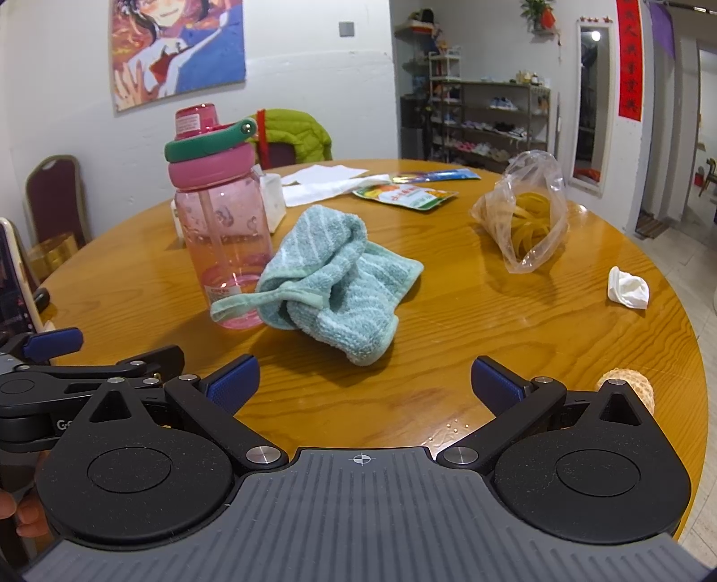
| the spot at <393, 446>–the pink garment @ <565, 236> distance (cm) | not in the image |
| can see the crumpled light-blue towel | true |
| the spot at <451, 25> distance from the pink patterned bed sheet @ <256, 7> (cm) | not in frame |
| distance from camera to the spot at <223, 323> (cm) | 26.8 |
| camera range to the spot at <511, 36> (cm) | 221.7 |
